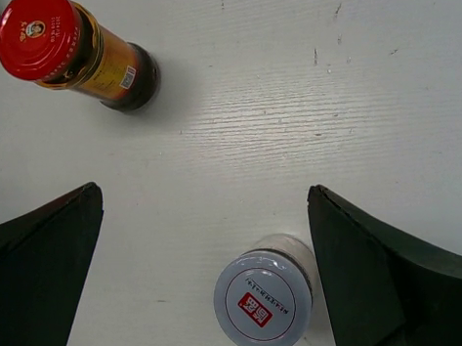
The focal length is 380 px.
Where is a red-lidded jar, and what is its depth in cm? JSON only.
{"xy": [52, 45], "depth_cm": 25.1}
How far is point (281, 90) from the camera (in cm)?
34.0
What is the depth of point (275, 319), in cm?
23.3
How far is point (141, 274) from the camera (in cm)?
36.5
